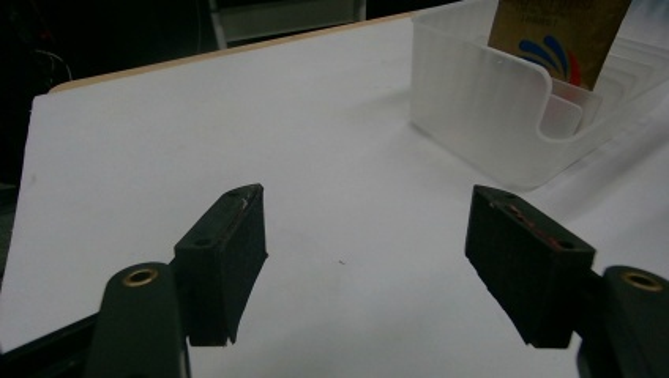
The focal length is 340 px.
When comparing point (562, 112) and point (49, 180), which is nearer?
point (562, 112)

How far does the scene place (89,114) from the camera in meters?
0.34

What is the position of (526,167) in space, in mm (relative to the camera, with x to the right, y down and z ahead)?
(134, -15, 238)

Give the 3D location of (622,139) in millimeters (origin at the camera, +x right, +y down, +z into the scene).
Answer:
(255, -44, 301)

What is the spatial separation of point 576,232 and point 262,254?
0.22m

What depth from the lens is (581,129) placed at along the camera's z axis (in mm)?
246

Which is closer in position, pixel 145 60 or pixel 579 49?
pixel 579 49

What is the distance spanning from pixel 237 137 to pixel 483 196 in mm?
254

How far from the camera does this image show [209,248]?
6.8cm

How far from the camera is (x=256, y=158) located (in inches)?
11.22

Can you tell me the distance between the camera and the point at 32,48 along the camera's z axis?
4.607 ft

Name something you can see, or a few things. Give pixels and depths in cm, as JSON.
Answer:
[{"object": "tray", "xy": [491, 95], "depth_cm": 23.1}, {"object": "packet", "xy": [560, 32], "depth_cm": 23.5}]

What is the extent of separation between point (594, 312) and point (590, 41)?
23.6 cm

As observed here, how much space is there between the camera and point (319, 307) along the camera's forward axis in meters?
0.19

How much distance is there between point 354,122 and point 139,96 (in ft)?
0.77

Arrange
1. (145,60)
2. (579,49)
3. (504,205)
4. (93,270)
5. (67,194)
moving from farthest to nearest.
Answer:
1. (145,60)
2. (67,194)
3. (579,49)
4. (93,270)
5. (504,205)

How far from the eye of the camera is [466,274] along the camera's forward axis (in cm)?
20.2

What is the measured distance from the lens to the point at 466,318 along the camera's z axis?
0.597 ft
